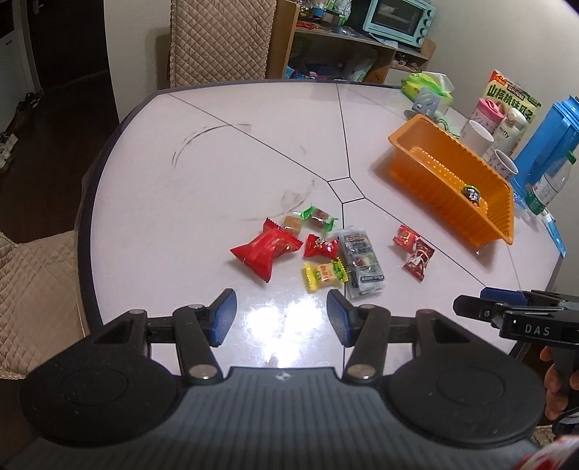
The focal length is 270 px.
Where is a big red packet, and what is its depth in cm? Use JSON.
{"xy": [266, 249], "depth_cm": 28.1}
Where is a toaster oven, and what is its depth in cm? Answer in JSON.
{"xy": [398, 18], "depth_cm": 99.4}
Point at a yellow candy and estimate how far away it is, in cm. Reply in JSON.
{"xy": [323, 275], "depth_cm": 29.6}
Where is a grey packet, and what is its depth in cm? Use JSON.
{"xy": [359, 260], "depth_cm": 30.2}
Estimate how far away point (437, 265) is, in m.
0.35
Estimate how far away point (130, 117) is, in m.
0.43
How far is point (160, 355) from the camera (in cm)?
22.6
